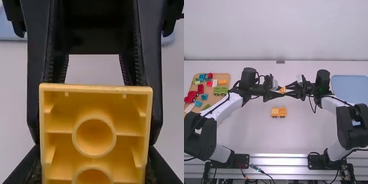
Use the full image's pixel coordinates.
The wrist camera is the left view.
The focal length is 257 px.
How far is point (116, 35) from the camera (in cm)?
14.7
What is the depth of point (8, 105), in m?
0.40
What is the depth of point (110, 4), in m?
0.14
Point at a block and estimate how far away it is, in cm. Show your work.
Location: (94, 156)
Endpoints: (40, 151), (147, 151)
Span in the image = 147 - 40 = 107 px
True span ≈ 3.3 cm
Depth = focal length × true span / span in the image = 257 × 3.3 / 107 = 7.9 cm
